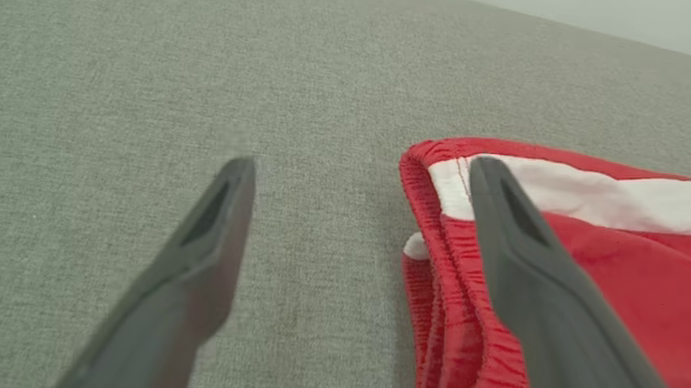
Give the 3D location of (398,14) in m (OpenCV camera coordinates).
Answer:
(0.039, -0.131, 0.383)

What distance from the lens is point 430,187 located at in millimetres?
211

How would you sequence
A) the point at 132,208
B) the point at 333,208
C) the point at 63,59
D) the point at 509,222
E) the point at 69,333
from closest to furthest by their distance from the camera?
the point at 509,222 → the point at 69,333 → the point at 132,208 → the point at 333,208 → the point at 63,59

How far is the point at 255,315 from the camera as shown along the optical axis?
0.207m

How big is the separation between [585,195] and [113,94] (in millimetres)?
221

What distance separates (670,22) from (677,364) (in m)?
0.591

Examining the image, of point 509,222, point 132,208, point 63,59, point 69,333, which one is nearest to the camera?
point 509,222

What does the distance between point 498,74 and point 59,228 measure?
0.269m

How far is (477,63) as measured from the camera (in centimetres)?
35.5

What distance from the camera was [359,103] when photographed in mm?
291

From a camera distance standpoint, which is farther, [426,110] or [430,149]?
[426,110]

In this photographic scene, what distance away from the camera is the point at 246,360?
19.8 centimetres

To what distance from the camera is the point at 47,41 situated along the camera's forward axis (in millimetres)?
270

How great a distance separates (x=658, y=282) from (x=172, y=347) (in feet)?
0.712

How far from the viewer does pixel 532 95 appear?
0.342 metres

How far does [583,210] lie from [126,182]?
196 mm

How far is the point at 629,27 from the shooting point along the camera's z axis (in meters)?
0.659

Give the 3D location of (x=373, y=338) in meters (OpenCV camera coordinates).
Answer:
(0.011, 0.054, 0.213)

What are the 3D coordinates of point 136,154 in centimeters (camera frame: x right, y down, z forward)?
(-9.0, -1.7, 23.7)

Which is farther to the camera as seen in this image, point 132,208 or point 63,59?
point 63,59

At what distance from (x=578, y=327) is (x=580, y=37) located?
0.440 m

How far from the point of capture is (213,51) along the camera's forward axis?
0.294 meters

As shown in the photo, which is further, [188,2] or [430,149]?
[188,2]
